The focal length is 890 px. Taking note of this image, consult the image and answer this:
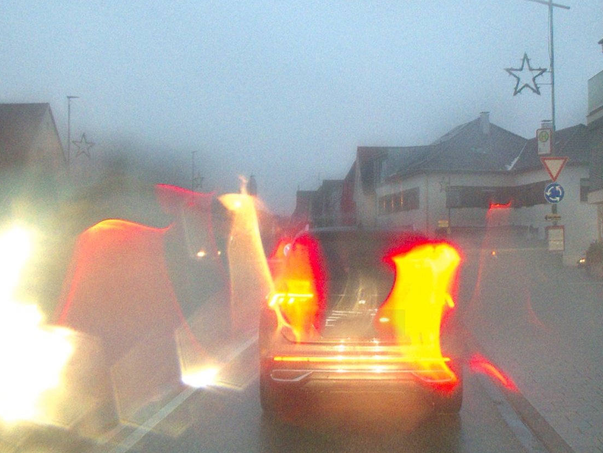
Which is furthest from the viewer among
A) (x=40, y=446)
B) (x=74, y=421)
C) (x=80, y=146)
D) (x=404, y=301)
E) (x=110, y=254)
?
(x=80, y=146)

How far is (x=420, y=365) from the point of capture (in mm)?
7056

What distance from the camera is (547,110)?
26.4m

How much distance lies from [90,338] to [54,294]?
88 centimetres

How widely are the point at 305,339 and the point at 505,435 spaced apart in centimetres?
175

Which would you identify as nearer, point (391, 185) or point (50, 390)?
point (391, 185)

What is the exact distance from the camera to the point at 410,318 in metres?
7.17

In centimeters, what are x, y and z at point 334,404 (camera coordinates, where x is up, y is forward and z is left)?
(-136, 710, -27)

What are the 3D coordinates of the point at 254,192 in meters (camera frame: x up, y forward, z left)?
(1.08, 29.45, 1.55)

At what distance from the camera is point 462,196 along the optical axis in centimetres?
7324

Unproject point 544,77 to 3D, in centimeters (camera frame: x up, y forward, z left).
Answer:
(420, 2624, -722)

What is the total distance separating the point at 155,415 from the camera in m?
7.75

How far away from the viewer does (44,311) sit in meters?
8.44

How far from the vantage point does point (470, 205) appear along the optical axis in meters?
73.0

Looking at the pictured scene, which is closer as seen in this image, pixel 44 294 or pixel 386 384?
pixel 386 384

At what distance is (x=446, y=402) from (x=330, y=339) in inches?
41.9

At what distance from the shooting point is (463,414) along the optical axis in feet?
24.3

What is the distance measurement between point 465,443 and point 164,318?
1090 cm

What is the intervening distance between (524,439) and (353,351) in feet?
4.91

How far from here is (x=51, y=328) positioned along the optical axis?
8315mm

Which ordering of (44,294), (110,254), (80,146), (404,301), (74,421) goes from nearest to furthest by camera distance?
(404,301) < (74,421) < (44,294) < (110,254) < (80,146)

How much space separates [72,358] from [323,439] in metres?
2.73

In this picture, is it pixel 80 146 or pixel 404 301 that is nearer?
pixel 404 301
